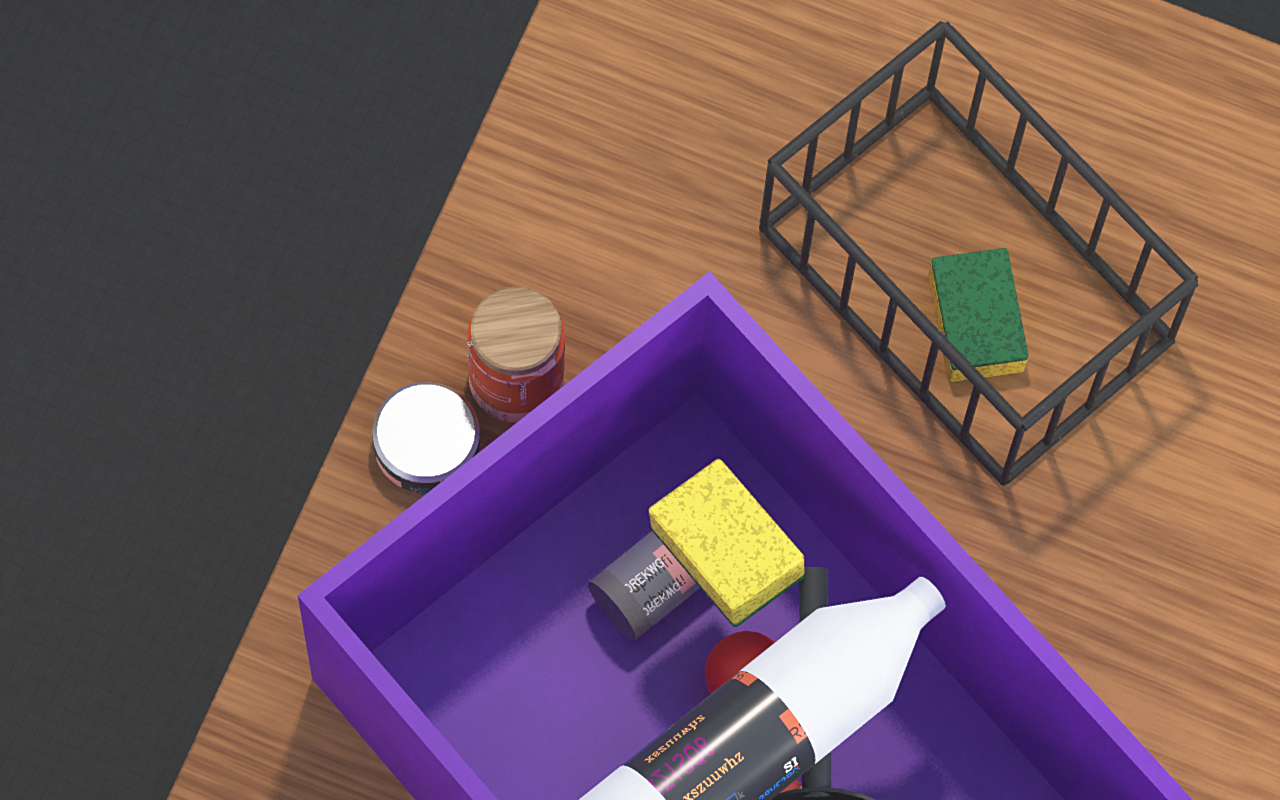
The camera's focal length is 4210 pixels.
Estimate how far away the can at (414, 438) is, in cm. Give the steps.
Physical size ≈ 8.7 cm
Opposite edges: (380, 466), (465, 399)
Size in the image = √((465 - 380)² + (466 - 399)²) = 108 px
Distance from the camera = focal length · physical size / size in the image = 4210 · 8.7 / 108 = 339.1 cm
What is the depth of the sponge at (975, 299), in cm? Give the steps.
Physical size ≈ 10.2 cm
Opposite edges: (966, 253), (990, 376)
Size in the image = √((990 - 966)² + (376 - 253)²) = 125 px
Distance from the camera = focal length · physical size / size in the image = 4210 · 10.2 / 125 = 343.5 cm
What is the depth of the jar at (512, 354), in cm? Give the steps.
Physical size ≈ 7.5 cm
Opposite edges: (468, 354), (564, 354)
Size in the image = 564 - 468 = 96 px
Distance from the camera = focal length · physical size / size in the image = 4210 · 7.5 / 96 = 328.9 cm
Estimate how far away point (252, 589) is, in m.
4.255
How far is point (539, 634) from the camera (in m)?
3.313
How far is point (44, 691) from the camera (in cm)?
421.4
